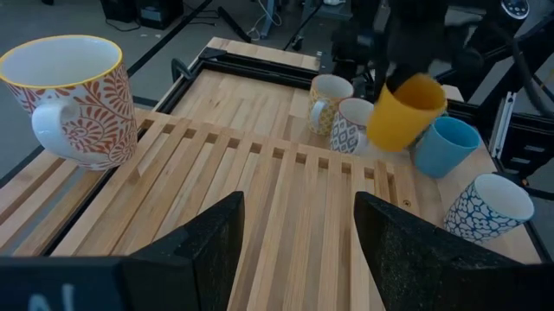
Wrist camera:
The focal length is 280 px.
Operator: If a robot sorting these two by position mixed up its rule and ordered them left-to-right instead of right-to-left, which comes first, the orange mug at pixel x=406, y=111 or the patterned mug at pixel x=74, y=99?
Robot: The patterned mug
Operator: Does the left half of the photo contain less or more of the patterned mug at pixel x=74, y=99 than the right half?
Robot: More
